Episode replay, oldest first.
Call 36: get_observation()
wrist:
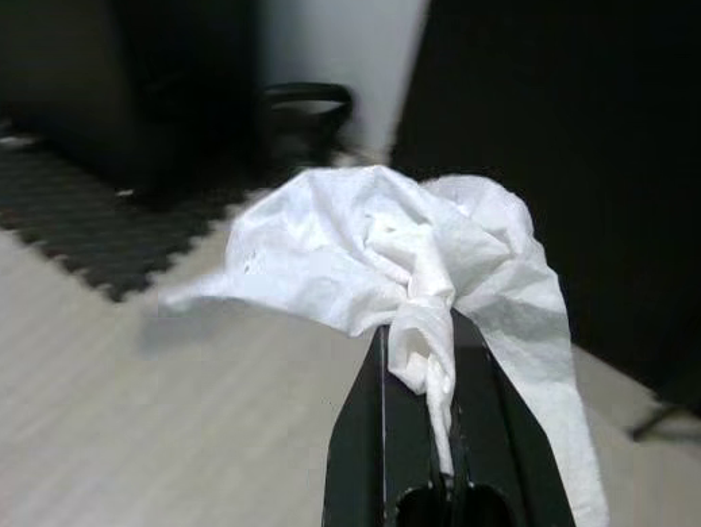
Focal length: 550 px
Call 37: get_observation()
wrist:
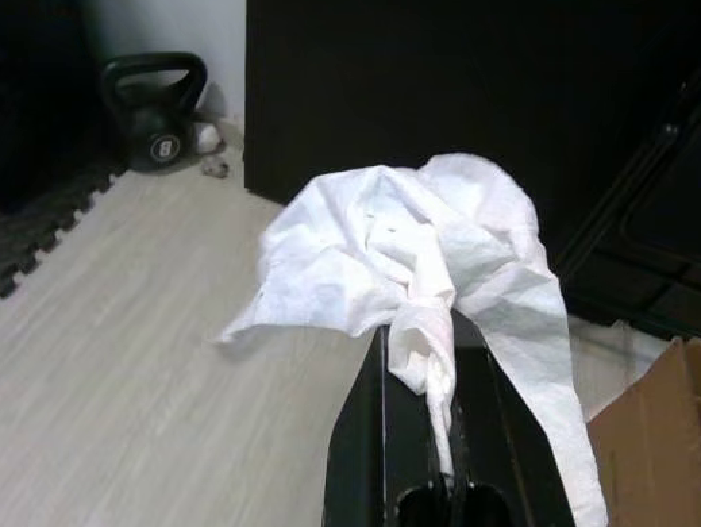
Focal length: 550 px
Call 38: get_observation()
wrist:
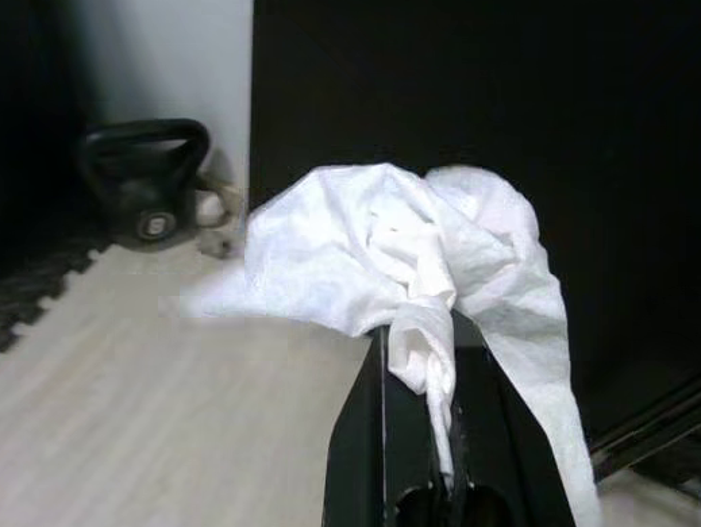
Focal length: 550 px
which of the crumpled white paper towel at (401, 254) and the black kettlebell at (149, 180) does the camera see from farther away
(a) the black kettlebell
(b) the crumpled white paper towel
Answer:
a
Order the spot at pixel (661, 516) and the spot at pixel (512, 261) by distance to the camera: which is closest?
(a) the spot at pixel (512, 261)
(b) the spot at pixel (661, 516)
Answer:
a
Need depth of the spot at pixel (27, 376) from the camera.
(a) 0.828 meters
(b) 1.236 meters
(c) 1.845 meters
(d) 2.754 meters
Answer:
a
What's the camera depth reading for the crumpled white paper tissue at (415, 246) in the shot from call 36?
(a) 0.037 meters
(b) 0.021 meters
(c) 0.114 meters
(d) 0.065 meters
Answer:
c
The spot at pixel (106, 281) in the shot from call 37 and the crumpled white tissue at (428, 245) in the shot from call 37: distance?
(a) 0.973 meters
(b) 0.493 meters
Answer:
a
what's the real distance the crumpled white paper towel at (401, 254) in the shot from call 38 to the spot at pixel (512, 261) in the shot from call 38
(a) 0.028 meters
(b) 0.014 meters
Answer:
a
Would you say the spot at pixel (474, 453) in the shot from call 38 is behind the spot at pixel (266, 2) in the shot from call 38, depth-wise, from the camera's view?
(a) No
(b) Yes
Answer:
a
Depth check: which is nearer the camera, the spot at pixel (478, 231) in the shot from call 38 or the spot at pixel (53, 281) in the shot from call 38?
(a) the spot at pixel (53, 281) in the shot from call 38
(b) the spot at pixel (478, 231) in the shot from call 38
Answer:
b
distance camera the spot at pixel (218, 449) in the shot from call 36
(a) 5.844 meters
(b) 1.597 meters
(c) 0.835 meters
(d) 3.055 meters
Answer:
c
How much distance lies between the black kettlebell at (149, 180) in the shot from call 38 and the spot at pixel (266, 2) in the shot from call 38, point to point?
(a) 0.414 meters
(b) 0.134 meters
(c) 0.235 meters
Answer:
a
